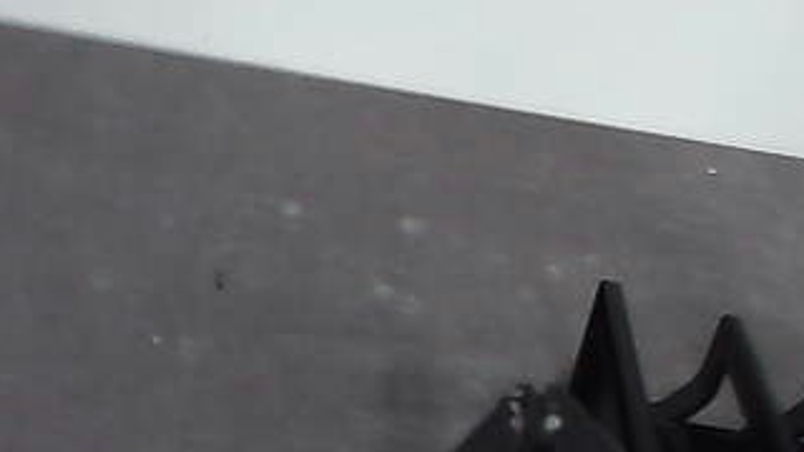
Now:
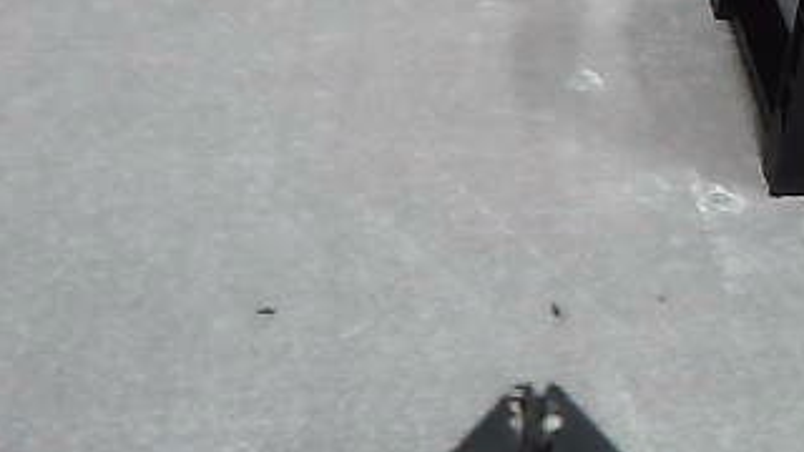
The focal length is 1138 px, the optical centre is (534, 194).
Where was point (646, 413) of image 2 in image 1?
out of view
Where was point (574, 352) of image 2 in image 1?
out of view
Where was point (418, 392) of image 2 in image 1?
out of view
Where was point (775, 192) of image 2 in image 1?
out of view
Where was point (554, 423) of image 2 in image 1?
on the gripper
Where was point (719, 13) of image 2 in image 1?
out of view
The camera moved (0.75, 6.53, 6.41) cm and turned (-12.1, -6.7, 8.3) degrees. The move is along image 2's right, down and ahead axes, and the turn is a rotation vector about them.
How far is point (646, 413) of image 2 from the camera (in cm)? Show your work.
Same point in image 1: out of view, so can't triangulate
Depth by eye ≈ 26.6 cm
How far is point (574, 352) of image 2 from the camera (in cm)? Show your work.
Same point in image 1: out of view, so can't triangulate
Depth by eye ≈ 28.0 cm
